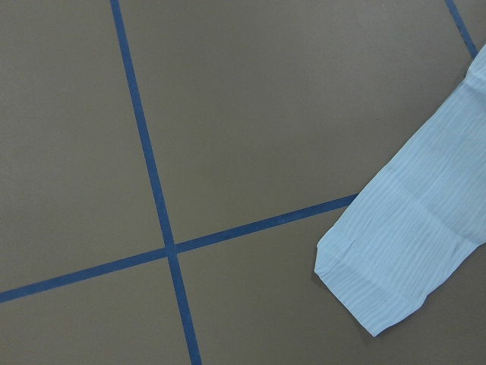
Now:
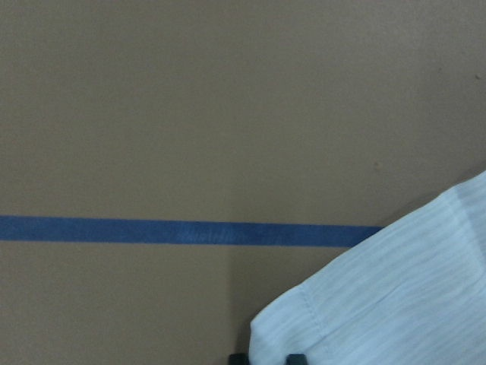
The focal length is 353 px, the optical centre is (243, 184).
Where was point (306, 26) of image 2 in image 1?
[298, 125]
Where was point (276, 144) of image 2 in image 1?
[302, 175]
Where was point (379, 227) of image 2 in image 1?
[356, 194]
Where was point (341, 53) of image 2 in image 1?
[315, 130]
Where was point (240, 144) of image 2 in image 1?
[288, 179]
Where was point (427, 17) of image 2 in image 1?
[346, 103]
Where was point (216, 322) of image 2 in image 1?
[303, 251]
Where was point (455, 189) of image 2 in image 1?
[384, 168]
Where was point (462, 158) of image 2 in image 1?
[382, 154]
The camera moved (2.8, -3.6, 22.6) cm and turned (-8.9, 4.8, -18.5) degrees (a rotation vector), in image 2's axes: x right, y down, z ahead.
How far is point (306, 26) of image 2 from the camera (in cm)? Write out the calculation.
Match in image 1: (298, 125)
Lens distortion: small
With the camera's turn undone = (298, 125) rotated by (8.9, -4.8, 18.5) degrees = (295, 85)
Parallax in y = 85 - 26 = 59 px
Pixels from centre = 85 - 184 = -99 px
Depth = (focal length * move down - pixels from centre * move ahead) / parallax = (353 * (-3.6) - (-99) * 22.6) / 59 = (-1270.8 - (-2237.4)) / 59 = 966.6 / 59 = 16.4 cm
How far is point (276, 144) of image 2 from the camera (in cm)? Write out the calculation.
Match in image 1: (302, 175)
Lens distortion: small
With the camera's turn undone = (302, 175) rotated by (8.9, -4.8, 18.5) degrees = (282, 135)
Parallax in y = 135 - 144 = -9 px, too small to triangulate
Estimated depth ~ 16.0 cm
